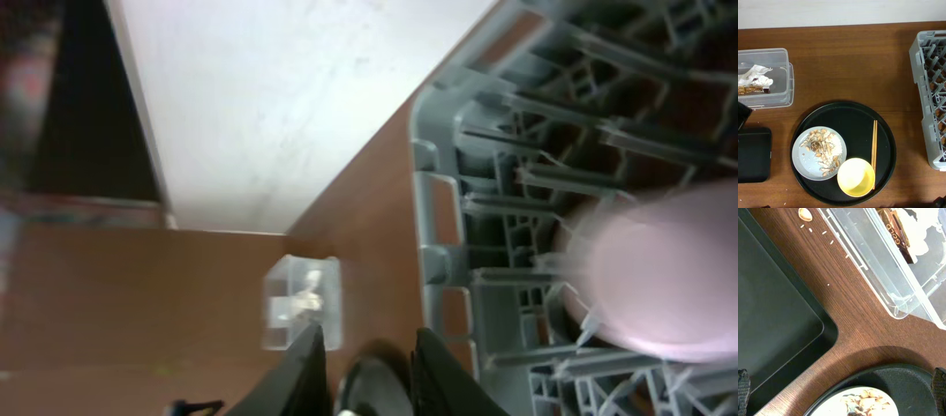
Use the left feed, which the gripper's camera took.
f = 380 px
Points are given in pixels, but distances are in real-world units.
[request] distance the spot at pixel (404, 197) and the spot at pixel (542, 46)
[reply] Roughly 312 mm.
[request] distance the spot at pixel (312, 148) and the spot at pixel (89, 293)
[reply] Roughly 859 mm.
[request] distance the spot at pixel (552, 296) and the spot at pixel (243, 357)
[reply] Roughly 1123 mm.
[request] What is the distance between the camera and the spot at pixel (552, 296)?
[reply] Roughly 288 mm.
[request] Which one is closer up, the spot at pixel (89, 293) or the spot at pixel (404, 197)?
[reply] The spot at pixel (404, 197).
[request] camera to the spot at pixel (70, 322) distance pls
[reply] Roughly 1031 mm.
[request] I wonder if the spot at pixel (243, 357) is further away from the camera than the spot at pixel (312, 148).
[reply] Yes.
